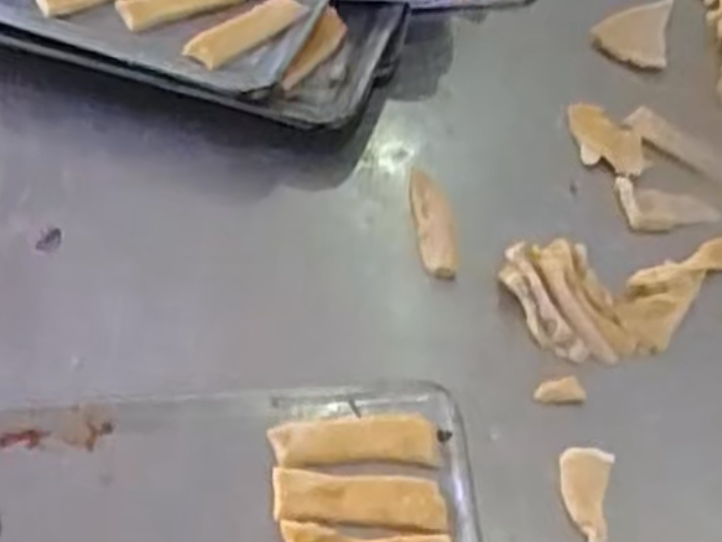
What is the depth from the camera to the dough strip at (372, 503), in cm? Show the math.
Edges: (272, 492), (448, 505)
Real size across the view ≈ 6.1 cm
Size in the image = √((448 - 272)² + (505 - 492)²) = 176 px
Focal length ≈ 1090 px
Distance from the camera = focal length · real size / size in the image = 1090 · 6.1 / 176 = 37.8 cm
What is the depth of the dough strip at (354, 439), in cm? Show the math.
Edges: (268, 439), (439, 439)
Real size across the view ≈ 6.1 cm
Size in the image = 439 - 268 = 171 px
Distance from the camera = focal length · real size / size in the image = 1090 · 6.1 / 171 = 38.9 cm
